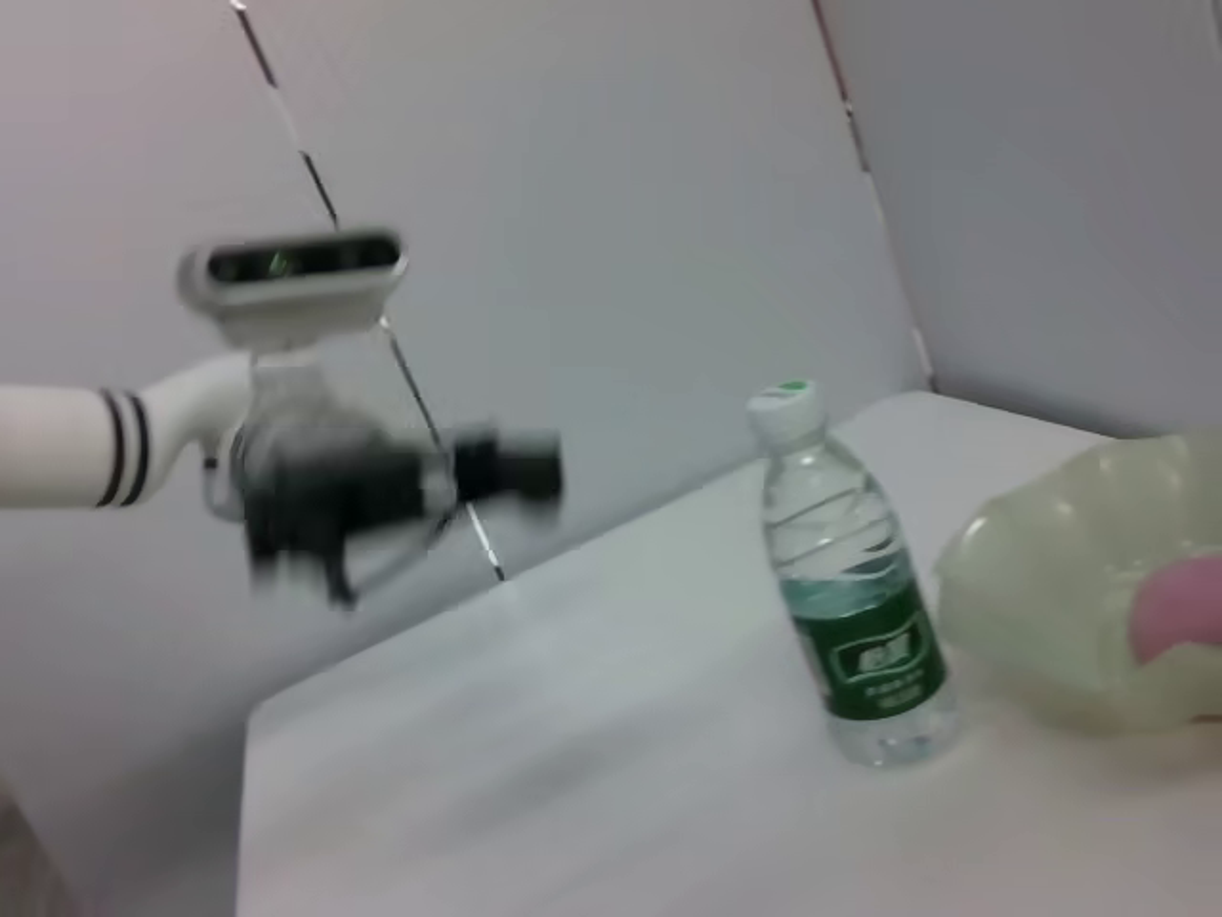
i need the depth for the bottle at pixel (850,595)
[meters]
about 0.497 m
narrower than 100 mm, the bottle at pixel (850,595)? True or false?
true
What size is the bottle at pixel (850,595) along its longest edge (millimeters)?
about 182 mm
